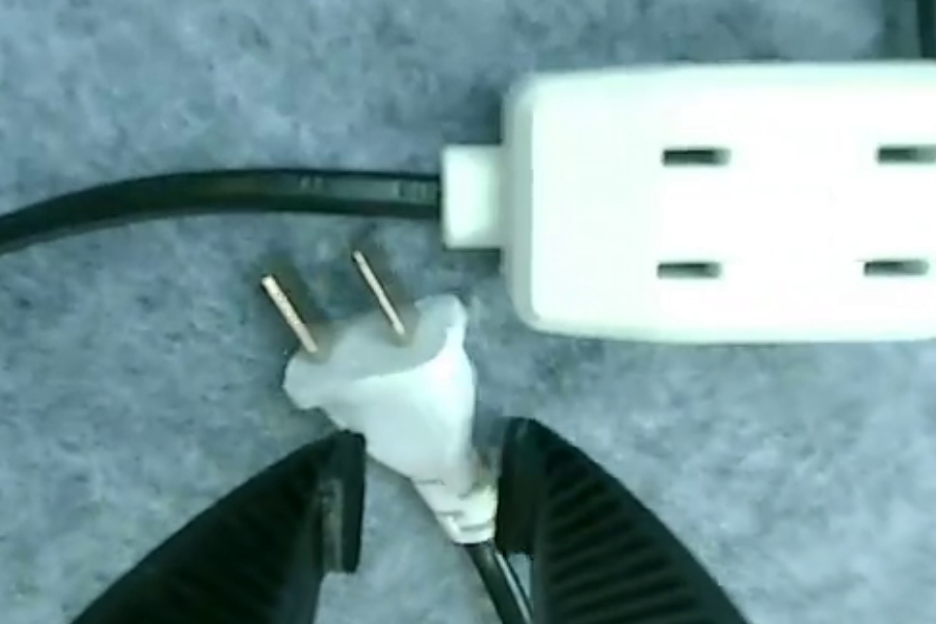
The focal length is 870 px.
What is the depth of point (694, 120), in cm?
8.6
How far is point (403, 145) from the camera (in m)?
0.107
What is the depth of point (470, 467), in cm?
11.9
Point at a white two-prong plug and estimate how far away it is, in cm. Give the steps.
Location: (386, 370)
Opposite edges: (326, 415), (475, 383)
Size in pixels = √((475 − 326)² + (415 − 383)²) = 152 px
Actual size ≈ 2.1 cm
Depth = focal length × actual size / size in pixels = 870 × 2.1 / 152 = 12.0 cm
